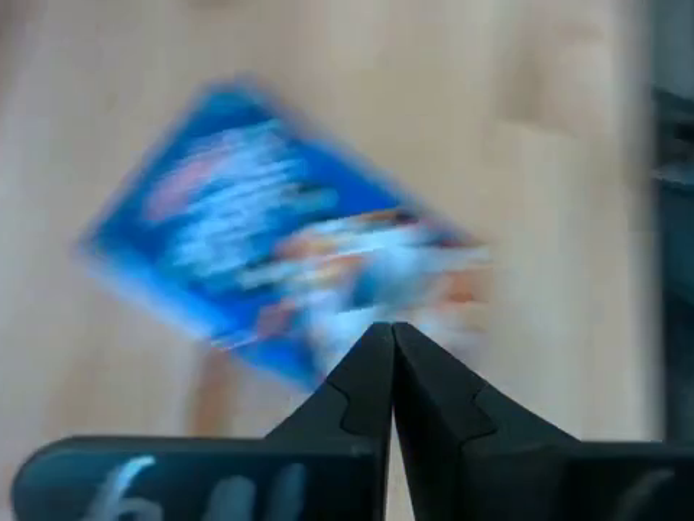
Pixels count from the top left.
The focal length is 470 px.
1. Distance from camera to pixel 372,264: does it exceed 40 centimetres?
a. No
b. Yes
a. No
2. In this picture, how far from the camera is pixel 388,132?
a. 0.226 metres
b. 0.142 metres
a. 0.226 metres
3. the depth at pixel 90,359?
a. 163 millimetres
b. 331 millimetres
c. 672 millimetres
a. 163 millimetres
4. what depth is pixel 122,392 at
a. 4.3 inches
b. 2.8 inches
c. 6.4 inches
c. 6.4 inches
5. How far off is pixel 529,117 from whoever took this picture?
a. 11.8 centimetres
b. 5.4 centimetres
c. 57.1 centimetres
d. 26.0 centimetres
d. 26.0 centimetres
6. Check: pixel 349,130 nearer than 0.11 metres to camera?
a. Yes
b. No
b. No
